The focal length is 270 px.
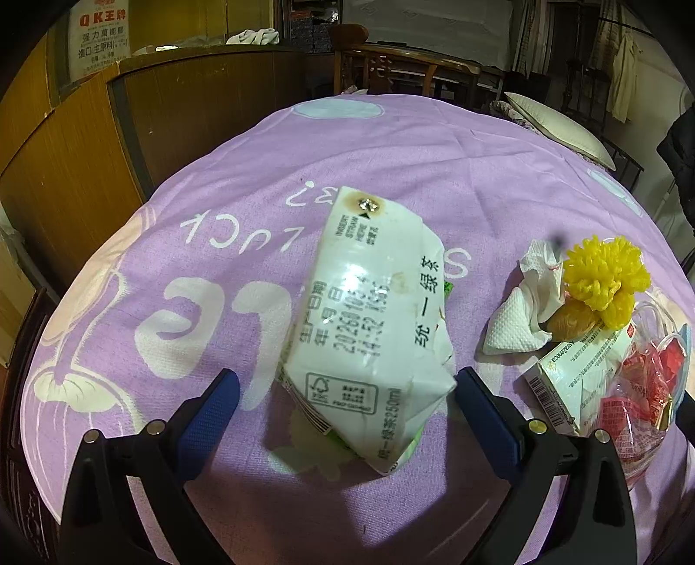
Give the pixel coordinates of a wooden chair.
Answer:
(404, 65)

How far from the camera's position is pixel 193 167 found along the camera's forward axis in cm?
23.1

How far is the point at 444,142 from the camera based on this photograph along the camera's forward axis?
0.28 m

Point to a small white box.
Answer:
(574, 374)

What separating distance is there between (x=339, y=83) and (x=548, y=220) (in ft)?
3.63

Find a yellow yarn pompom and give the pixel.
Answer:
(608, 278)

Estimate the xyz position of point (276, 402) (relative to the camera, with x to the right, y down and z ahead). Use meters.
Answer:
(-0.029, 0.043, 0.098)

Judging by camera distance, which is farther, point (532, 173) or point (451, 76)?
point (451, 76)

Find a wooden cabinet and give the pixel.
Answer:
(74,152)

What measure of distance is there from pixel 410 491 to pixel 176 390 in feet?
0.35

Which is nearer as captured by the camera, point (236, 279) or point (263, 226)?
point (236, 279)

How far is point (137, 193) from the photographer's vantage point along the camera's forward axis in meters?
0.23

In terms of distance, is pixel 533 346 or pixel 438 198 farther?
pixel 438 198

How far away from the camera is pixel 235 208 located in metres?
0.17

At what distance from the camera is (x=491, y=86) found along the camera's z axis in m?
2.11

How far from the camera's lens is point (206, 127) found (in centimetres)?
31.2

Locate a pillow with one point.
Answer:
[560, 126]

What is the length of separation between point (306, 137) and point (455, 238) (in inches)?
8.40

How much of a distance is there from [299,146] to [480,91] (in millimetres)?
3328

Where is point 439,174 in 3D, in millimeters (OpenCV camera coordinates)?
(81, -107, 212)

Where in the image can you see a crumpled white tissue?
(526,309)

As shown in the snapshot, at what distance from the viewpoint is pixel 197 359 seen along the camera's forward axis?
0.348 ft

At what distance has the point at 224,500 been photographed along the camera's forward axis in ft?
0.23
